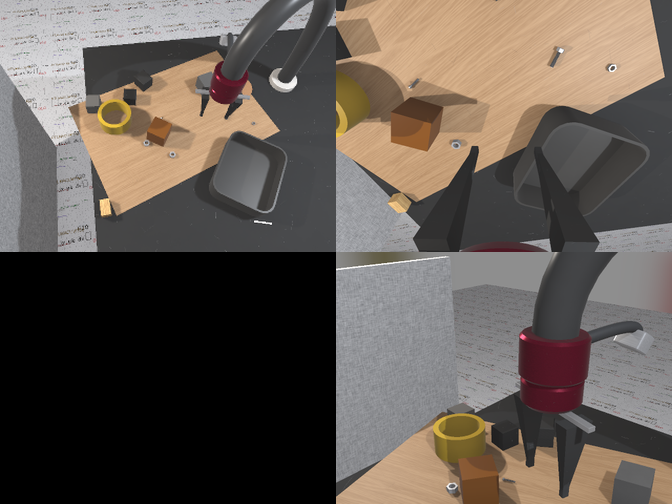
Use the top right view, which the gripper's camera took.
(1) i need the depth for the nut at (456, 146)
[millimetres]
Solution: About 322 millimetres.
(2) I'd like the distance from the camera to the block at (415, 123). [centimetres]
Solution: Roughly 23.9 centimetres from the viewpoint.
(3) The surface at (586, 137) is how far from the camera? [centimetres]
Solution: The surface at (586, 137) sits about 30.7 centimetres away.
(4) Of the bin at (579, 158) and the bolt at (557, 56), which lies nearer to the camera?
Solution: The bolt is nearer.
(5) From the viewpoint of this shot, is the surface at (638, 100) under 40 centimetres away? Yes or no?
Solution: Yes.
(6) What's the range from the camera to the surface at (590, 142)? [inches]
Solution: 12.3 inches or so.
